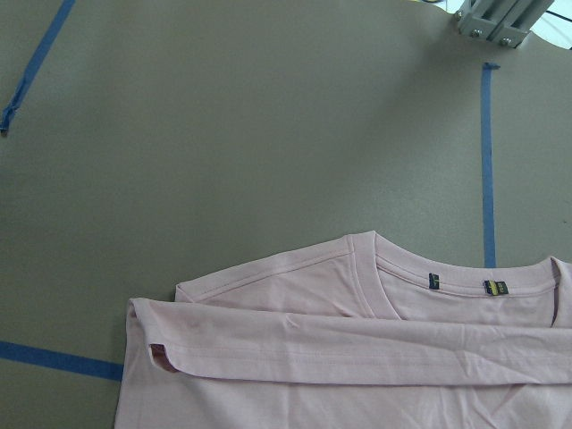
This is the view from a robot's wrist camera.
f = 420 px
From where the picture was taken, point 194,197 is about 12.6 inches away.
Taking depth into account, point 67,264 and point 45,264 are 0.6 inches apart.
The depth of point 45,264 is 11.2 inches.
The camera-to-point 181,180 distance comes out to 12.7 inches.
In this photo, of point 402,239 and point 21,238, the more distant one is point 402,239.
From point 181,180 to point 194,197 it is 0.7 inches.
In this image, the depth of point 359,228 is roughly 13.1 inches.
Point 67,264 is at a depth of 11.3 inches.
